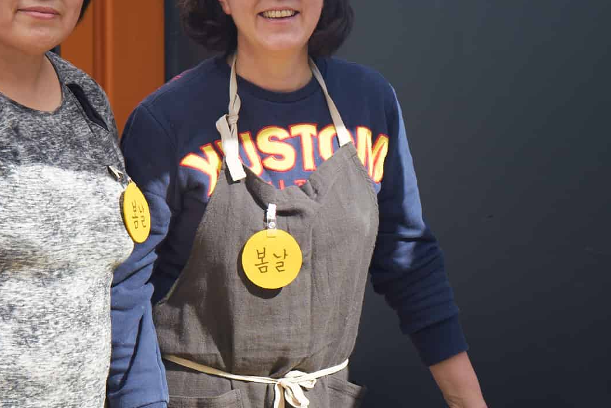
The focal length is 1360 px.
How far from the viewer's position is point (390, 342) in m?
3.66

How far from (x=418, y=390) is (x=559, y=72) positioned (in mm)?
952

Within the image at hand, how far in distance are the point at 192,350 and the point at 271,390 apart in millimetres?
129

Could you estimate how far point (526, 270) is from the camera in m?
3.21

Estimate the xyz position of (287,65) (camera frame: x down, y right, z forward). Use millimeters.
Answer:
(-210, -28, 2056)

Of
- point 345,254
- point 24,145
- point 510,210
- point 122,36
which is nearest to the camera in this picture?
point 24,145

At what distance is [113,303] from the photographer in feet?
6.15

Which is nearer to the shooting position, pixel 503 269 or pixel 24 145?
pixel 24 145

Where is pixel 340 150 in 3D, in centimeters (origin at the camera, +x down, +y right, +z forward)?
(-8, 5, 205)

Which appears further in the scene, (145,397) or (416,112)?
(416,112)

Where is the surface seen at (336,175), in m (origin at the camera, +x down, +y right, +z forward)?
(-0.04, 0.05, 2.04)

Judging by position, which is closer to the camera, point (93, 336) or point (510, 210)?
point (93, 336)

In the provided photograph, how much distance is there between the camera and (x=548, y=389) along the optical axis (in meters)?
3.15

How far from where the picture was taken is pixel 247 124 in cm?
202

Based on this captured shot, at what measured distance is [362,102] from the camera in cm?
213

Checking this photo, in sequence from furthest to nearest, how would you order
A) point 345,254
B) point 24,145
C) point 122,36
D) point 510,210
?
1. point 122,36
2. point 510,210
3. point 345,254
4. point 24,145

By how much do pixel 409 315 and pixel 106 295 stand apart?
567 mm

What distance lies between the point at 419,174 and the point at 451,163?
0.15 m

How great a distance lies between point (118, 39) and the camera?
4.47 meters

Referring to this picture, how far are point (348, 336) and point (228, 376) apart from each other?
203 millimetres

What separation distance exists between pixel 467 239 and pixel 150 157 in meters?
1.56

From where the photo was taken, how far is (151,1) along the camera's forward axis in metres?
4.55

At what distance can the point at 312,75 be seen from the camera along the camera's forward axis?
210cm
